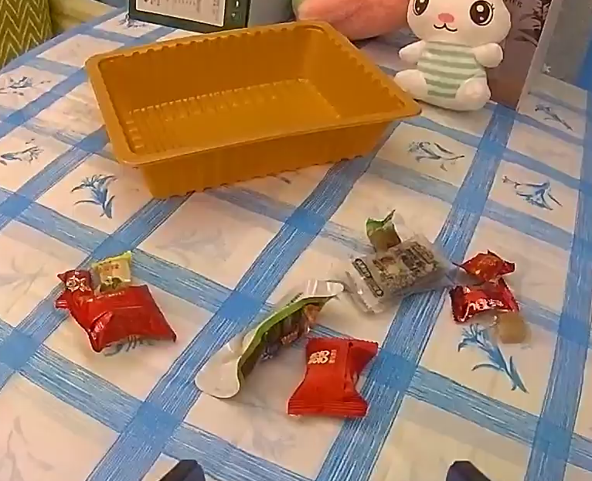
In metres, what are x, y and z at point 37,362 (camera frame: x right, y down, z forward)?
(-0.177, 0.077, 0.359)

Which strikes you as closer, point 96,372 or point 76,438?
point 76,438

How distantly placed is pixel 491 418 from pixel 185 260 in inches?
10.01

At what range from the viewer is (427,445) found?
0.338 metres

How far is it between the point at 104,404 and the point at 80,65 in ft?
1.624

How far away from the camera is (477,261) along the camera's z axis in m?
0.451

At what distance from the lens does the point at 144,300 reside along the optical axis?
0.383m

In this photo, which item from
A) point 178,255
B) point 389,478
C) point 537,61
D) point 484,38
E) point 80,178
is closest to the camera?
point 389,478

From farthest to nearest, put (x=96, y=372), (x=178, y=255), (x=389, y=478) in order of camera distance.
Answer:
(x=178, y=255)
(x=96, y=372)
(x=389, y=478)

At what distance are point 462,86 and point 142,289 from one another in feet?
1.401

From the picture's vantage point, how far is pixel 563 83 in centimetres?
81.0

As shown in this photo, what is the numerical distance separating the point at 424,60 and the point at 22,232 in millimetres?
468

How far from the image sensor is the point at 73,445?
1.039ft

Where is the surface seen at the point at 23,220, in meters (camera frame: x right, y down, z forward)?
(-0.236, -0.024, 0.463)

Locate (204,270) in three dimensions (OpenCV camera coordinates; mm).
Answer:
(-70, 22, 437)

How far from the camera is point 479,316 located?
42.4 cm

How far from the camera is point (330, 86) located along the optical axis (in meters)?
0.630

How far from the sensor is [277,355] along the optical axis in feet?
1.252

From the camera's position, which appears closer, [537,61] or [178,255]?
[178,255]

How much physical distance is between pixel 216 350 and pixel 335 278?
11.3 centimetres

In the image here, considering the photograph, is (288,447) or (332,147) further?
(332,147)

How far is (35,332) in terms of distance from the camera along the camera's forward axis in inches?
14.86

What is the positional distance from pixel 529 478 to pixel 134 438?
0.251 metres
